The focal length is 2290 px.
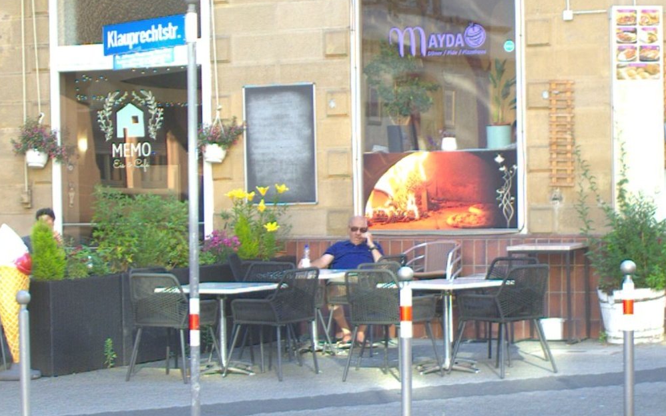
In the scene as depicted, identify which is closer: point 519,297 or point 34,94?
point 519,297

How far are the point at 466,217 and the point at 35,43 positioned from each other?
17.2 feet

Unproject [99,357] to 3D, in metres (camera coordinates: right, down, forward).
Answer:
(-1.98, 1.26, 19.30)

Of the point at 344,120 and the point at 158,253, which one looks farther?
the point at 344,120

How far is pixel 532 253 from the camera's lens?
21109 millimetres

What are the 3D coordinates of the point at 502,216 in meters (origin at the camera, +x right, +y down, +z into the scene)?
(1.63, 0.08, 22.03)

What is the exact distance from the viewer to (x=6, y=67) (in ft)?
80.0

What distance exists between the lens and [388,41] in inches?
961

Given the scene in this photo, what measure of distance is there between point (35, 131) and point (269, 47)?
291 cm

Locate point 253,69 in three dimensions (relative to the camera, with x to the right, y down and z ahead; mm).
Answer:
(-803, -1398, 23116)

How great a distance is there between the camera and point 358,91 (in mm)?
22622

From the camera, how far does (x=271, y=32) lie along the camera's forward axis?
2302cm

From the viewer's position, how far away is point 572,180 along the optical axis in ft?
71.2

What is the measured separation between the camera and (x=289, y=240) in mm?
21823

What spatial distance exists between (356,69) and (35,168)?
3.86 meters

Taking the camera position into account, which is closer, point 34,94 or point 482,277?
point 482,277

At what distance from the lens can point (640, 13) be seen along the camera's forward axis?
70.2 feet

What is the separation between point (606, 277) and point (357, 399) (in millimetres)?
5069

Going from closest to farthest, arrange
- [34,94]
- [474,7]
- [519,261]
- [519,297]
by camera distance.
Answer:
[519,297], [519,261], [34,94], [474,7]

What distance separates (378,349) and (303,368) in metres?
1.52

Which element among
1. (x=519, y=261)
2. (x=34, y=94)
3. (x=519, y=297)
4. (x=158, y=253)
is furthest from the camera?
(x=34, y=94)

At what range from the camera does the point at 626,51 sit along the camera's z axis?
21.4 meters

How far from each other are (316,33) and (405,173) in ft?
5.52
